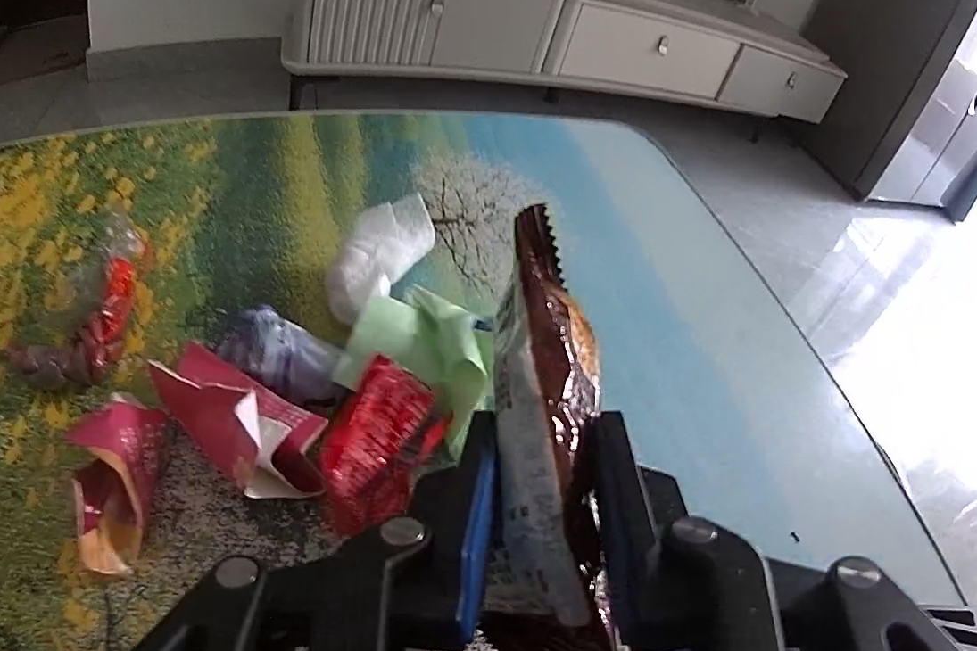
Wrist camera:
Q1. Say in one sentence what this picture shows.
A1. My gripper is holding a brown and white snack wrapper above a table with a colourful landscape print, where crumpled paper and other wrappers are scattered.

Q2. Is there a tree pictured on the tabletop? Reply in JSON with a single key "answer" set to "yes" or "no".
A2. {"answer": "yes"}

Q3. Not the pixel distance, the real one: how far is the object at [691, 307] from the white tissue at [376, 263]? Tell me briefly.
A3. Approximately 187 millimetres.

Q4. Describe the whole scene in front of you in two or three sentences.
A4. I am at a table whose top is printed with a bright landscape, and my black gripper has hold of a shiny wrapper. To the left lie crumpled pieces of litter in red, pink, green, white and purple. Beyond the table are a glossy grey tiled floor and a low, pale cabinet with drawers.

